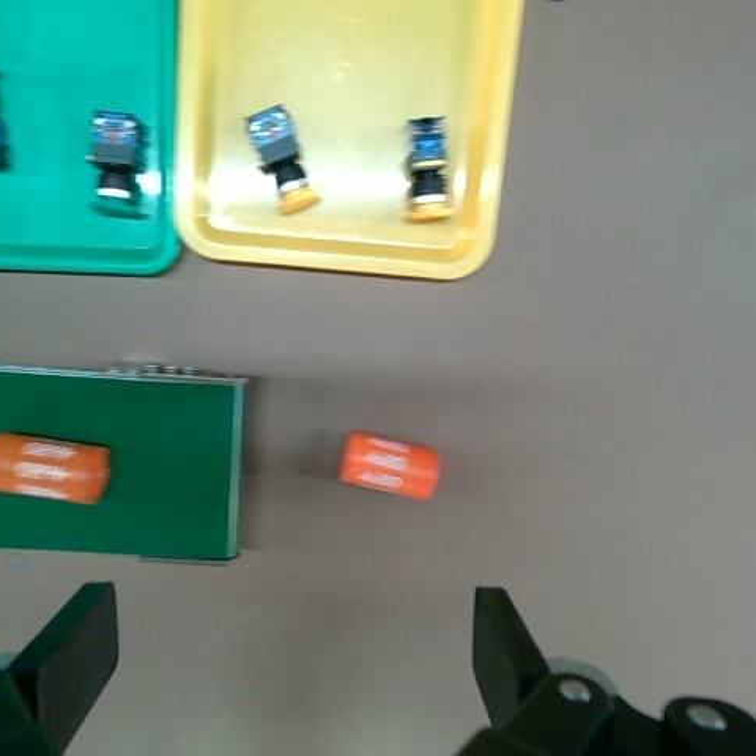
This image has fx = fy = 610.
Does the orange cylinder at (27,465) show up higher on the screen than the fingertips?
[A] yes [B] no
[A]
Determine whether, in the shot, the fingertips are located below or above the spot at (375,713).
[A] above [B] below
[A]
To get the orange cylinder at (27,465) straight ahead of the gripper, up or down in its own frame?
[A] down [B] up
[A]
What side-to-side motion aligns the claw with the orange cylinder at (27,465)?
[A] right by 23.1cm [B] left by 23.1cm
[B]
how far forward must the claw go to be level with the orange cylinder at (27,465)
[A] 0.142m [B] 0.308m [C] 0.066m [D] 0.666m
[B]
